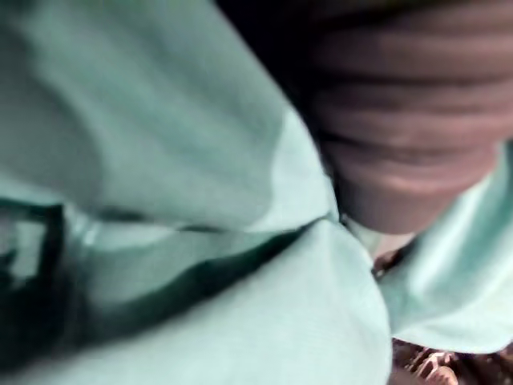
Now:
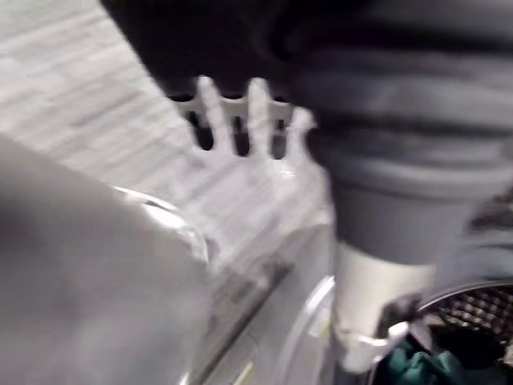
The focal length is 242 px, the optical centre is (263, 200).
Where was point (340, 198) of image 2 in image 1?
on the gripper
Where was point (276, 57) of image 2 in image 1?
on the gripper
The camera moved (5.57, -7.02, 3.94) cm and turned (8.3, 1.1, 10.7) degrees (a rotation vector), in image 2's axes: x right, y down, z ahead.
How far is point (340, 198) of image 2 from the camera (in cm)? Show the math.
Match in image 1: it moves with the camera, so can't triangulate
Depth ≈ 8.3 cm
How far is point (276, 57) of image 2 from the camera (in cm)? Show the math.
Match in image 1: it moves with the camera, so can't triangulate
Depth ≈ 6.0 cm
